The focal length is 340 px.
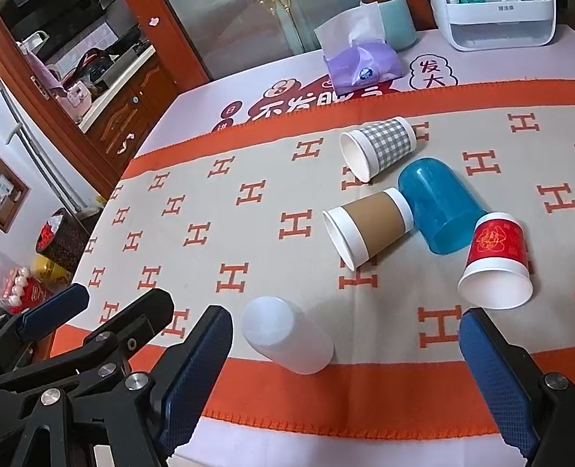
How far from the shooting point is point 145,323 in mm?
142

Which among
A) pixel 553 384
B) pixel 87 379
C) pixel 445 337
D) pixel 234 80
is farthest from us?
pixel 234 80

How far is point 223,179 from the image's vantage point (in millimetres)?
586

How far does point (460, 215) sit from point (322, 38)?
16.48 inches

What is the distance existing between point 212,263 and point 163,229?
0.16 metres

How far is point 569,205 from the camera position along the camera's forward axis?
0.30 meters

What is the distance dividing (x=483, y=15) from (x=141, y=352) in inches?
32.68

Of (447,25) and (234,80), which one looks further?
(234,80)

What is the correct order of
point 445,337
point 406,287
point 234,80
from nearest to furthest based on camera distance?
point 445,337 → point 406,287 → point 234,80

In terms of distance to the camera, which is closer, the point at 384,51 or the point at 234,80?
the point at 384,51

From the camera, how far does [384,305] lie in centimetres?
34.2

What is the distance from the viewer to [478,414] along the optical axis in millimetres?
239

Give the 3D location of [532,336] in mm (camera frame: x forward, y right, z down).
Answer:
(252, 233, 105)

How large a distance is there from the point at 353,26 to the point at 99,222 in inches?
27.08

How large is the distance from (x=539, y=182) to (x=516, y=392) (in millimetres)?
387

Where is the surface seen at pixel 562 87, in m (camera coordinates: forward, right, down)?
(0.401, 0.471, -0.262)

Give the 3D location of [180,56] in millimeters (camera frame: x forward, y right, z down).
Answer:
(881, -343, -523)

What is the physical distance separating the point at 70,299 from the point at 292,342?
0.18 metres

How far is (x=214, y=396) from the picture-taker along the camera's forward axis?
35.9cm

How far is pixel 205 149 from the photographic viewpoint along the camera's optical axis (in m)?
0.68

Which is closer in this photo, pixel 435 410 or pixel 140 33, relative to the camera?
pixel 435 410

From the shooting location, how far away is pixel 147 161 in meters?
0.77

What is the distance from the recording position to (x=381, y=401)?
287mm
